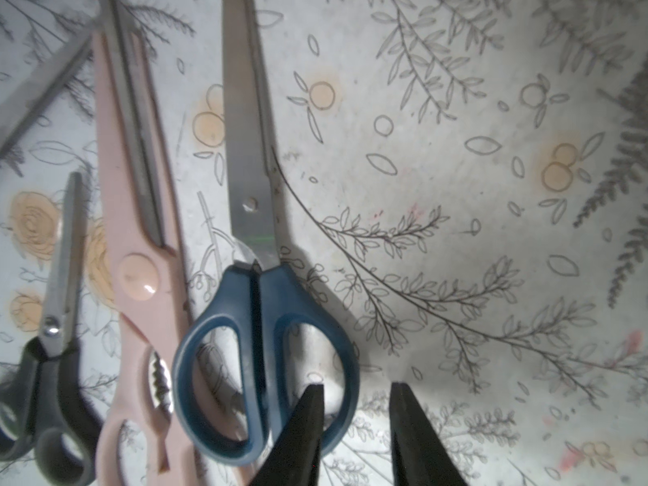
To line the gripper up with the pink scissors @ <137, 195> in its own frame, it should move 8.0 centimetres left and 5.8 centimetres up.
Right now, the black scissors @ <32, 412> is 14.9 centimetres from the gripper tips.
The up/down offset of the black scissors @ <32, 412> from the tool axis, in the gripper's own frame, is 2.9 centimetres down.
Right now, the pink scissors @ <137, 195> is 10.4 centimetres from the gripper tips.
